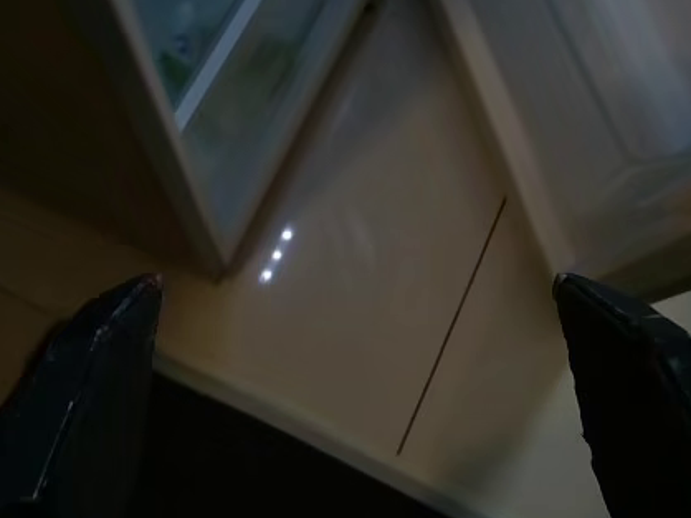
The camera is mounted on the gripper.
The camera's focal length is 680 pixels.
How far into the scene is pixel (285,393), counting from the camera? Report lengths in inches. 28.5 in
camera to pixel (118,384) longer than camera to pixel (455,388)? no
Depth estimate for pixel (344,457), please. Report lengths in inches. 28.3 in
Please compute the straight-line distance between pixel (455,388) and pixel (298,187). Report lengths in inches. 11.1 in
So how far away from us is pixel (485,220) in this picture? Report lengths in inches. 30.7 in
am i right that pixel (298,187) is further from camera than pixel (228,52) yes
